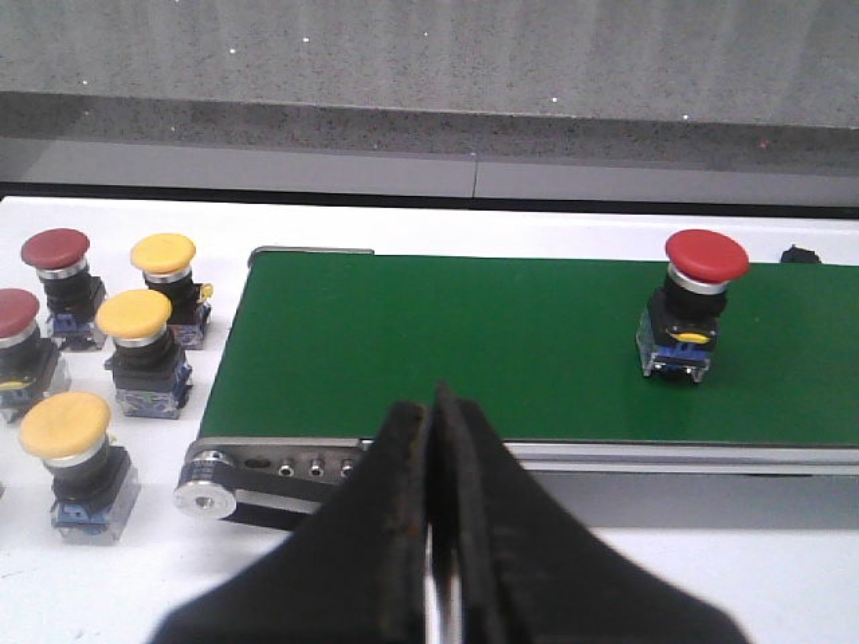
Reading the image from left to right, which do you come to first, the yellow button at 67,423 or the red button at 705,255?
the yellow button
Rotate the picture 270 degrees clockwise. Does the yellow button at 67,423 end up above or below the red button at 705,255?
below
